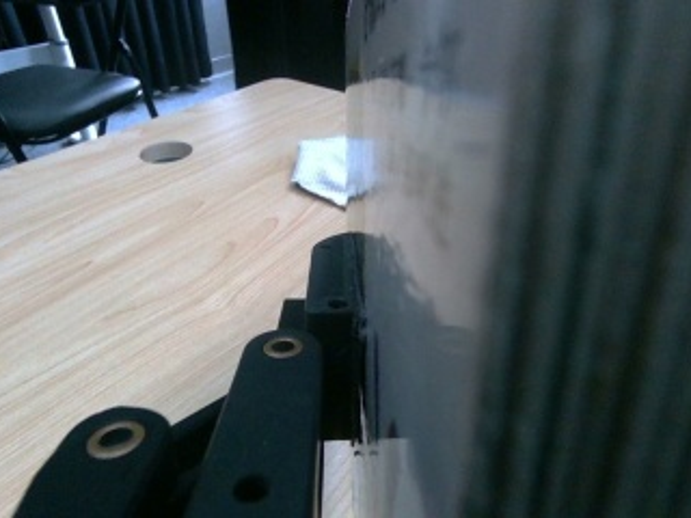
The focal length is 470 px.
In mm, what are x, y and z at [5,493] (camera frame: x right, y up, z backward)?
(-140, -96, -190)

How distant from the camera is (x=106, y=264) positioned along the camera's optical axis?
0.312 meters

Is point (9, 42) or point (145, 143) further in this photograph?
point (9, 42)

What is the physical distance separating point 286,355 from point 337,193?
306 mm

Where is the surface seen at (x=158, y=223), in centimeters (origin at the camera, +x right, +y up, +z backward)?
(-14.1, 2.7, -35.3)

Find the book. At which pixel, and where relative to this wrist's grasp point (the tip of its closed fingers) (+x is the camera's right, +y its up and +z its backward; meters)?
[577, 260], offset (0.013, 0.008, 0.071)

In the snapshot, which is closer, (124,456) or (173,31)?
(124,456)

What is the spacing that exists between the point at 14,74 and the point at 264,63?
0.645m

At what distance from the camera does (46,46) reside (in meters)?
1.596

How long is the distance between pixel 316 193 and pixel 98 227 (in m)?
0.167

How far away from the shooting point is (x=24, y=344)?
0.834 feet

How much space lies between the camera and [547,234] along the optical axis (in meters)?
0.042

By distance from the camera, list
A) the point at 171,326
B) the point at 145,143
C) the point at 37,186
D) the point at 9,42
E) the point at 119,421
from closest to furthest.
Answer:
the point at 119,421
the point at 171,326
the point at 37,186
the point at 145,143
the point at 9,42

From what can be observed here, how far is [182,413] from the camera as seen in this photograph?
0.222m

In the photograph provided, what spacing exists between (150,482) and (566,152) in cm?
6.0

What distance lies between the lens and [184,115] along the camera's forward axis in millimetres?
533

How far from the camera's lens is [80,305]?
28.0 cm

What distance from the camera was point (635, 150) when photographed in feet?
0.131
